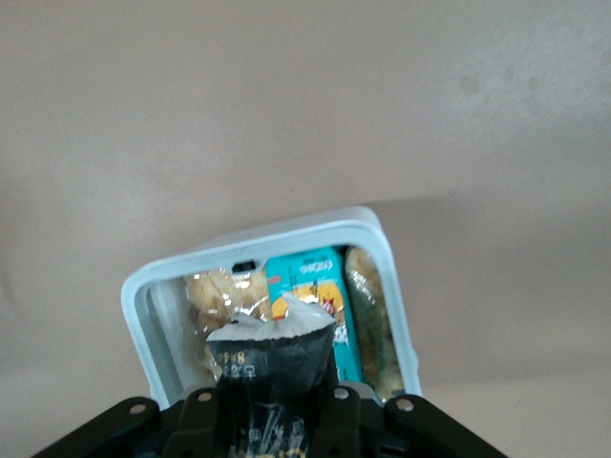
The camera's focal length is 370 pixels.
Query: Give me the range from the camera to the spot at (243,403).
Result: 11.6 cm
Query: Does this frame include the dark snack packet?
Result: Yes
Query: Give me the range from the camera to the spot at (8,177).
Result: 33.4 cm
